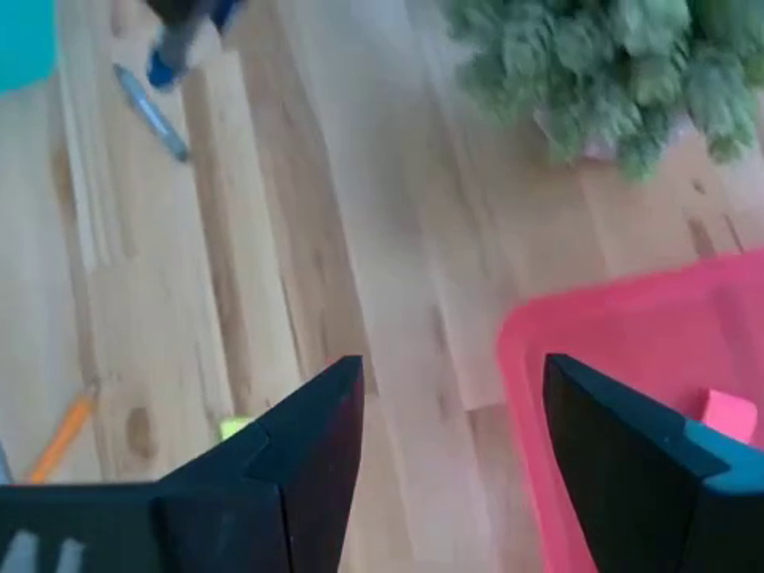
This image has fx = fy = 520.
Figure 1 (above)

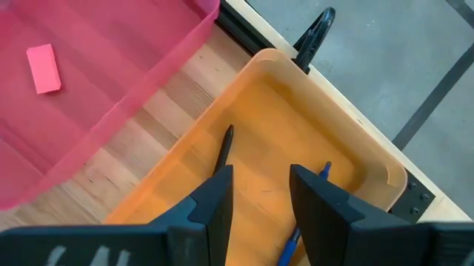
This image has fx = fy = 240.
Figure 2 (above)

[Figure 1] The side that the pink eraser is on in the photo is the right.
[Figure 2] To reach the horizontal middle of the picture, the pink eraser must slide right.
